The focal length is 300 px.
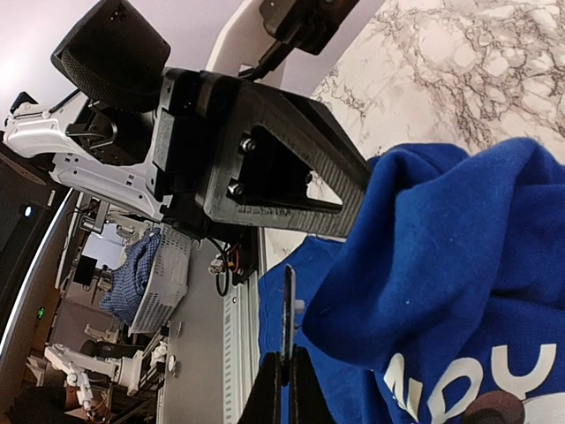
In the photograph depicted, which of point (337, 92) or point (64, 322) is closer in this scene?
point (337, 92)

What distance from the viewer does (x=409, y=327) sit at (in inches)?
3.36

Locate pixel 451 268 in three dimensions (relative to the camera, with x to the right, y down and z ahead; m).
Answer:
(0.050, 0.017, 0.076)

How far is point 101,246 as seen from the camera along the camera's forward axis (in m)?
3.468

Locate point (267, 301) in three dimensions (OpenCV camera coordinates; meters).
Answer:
(-0.009, 0.116, 0.374)

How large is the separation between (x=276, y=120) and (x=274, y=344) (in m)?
0.279

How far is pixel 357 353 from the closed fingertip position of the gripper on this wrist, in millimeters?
29

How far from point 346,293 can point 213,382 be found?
1.419ft

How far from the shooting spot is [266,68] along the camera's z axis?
0.485ft

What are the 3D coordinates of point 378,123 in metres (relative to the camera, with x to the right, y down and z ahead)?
(0.114, -0.096, 0.315)

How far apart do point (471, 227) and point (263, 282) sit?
0.345 metres

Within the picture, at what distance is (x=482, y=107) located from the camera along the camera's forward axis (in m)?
0.197

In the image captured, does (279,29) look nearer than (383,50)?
Yes

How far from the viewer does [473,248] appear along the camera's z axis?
0.237ft

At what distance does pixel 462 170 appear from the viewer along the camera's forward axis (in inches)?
2.98

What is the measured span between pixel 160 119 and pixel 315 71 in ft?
1.525

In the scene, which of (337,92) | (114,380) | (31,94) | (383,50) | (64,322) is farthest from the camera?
(64,322)

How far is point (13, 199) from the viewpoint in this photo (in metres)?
3.341

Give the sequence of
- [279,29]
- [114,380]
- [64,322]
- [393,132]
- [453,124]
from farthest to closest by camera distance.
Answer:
[64,322] → [114,380] → [393,132] → [453,124] → [279,29]

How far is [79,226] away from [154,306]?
374mm

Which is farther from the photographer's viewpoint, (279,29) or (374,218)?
(279,29)

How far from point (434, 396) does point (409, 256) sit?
59mm

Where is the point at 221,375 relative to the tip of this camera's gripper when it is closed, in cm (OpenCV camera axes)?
(-8.4, 20.2, 32.1)

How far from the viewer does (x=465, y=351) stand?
0.085 m

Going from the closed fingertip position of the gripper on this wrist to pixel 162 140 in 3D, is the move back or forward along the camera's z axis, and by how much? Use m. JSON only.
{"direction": "forward", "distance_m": 0.035}

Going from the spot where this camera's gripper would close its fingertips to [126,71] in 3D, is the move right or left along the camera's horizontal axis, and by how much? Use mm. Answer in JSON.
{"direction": "left", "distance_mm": 90}

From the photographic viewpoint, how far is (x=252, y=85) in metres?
0.125
